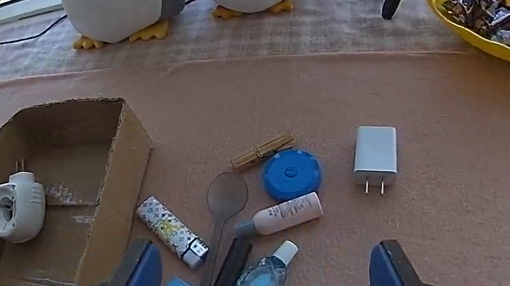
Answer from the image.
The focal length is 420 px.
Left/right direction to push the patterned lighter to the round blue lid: right.
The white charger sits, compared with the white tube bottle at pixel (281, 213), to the right in the photo.
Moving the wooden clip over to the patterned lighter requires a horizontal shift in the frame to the left.
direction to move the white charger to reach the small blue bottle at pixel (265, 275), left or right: left
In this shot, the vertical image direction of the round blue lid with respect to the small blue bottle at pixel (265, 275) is up.
